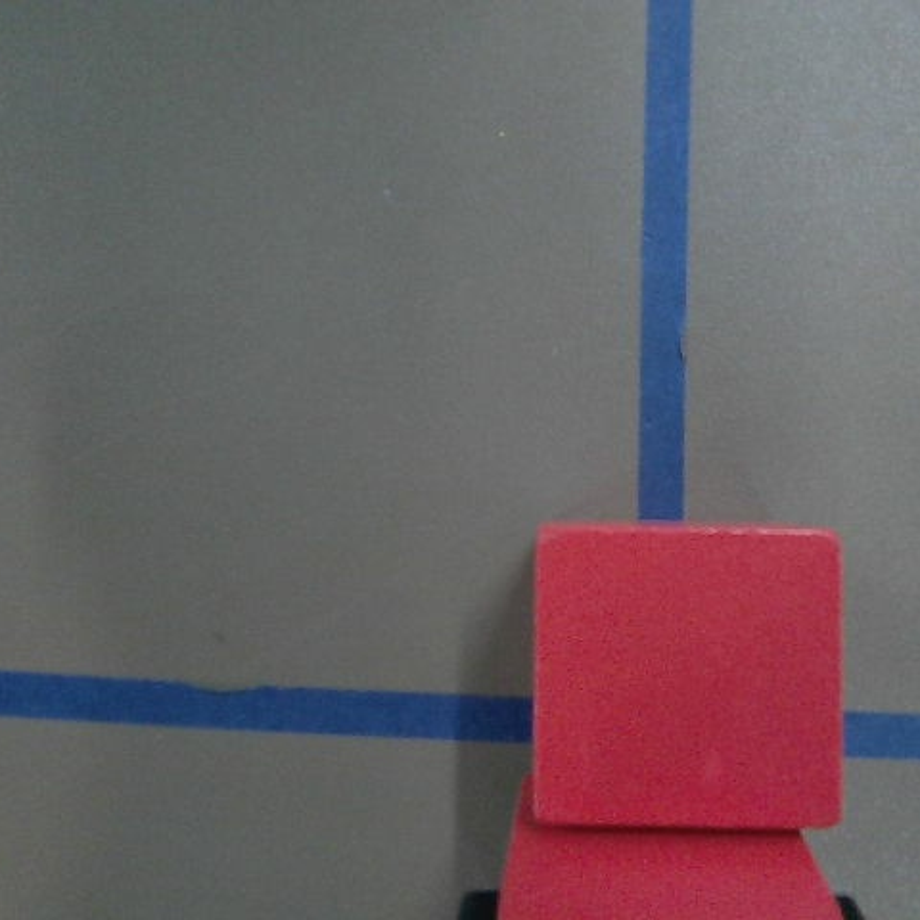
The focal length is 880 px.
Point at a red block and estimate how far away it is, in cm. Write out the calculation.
Location: (690, 637)
Endpoints: (535, 676), (840, 676)
Apparent span = 840 − 535 = 305 px
Real span ≈ 5.1 cm
Distance from the camera = focal length × real span / apparent span = 880 × 5.1 / 305 = 14.7 cm
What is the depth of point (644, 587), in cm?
14.7
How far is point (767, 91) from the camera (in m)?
0.199
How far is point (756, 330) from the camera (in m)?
0.197
